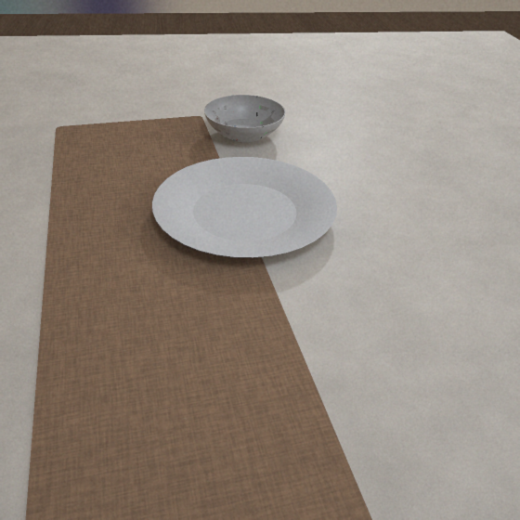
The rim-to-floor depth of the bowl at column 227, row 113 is 3 centimetres.
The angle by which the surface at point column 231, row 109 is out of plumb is 39°.
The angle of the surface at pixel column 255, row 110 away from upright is 41°.
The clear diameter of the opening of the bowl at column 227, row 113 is 11 centimetres.
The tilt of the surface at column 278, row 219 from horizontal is 0°.
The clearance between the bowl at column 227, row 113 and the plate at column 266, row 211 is 5 centimetres.
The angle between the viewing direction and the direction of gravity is 51°.
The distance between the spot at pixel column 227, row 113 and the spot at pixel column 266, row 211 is 24 centimetres.
